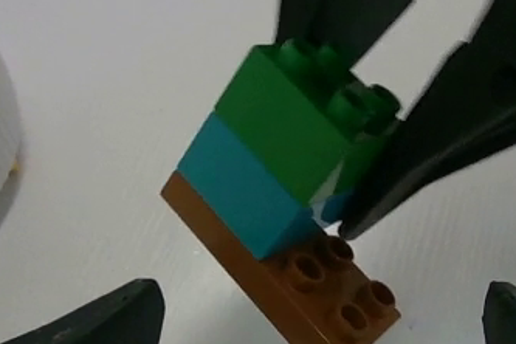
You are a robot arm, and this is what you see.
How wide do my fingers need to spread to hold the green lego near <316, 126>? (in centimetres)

4

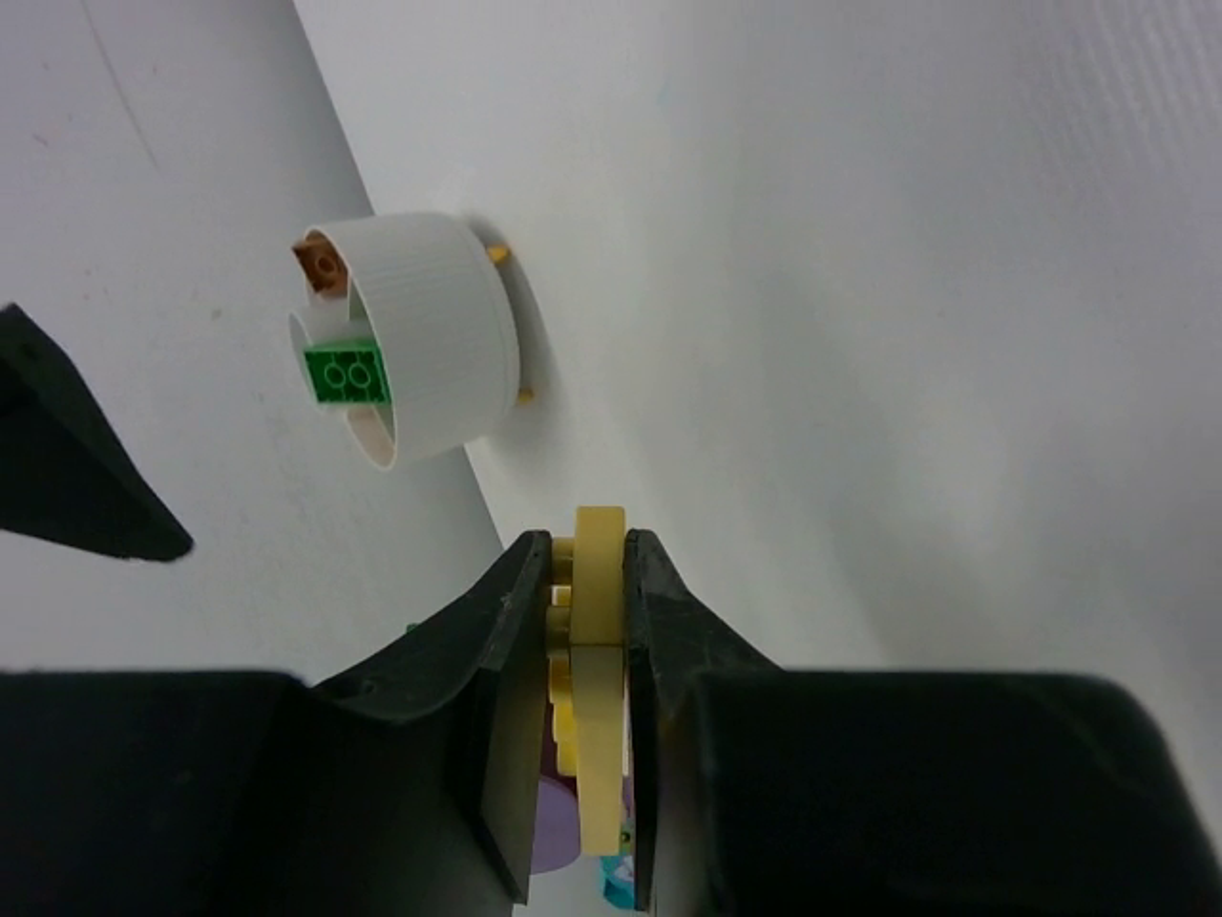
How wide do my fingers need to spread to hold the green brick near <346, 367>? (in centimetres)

3

